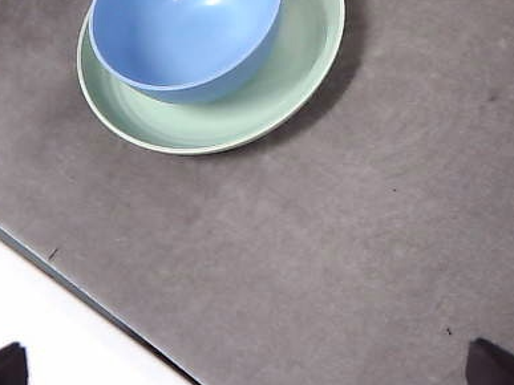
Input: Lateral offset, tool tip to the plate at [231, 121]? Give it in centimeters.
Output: 1.1 cm to the left
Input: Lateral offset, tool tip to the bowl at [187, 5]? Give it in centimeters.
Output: 4.5 cm to the left
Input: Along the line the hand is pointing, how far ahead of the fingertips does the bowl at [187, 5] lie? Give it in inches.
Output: 14.9 in
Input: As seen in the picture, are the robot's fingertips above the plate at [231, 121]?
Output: no
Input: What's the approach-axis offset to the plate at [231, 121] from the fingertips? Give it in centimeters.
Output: 31.4 cm
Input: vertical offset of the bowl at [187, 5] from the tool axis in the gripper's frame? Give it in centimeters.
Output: 5.6 cm up
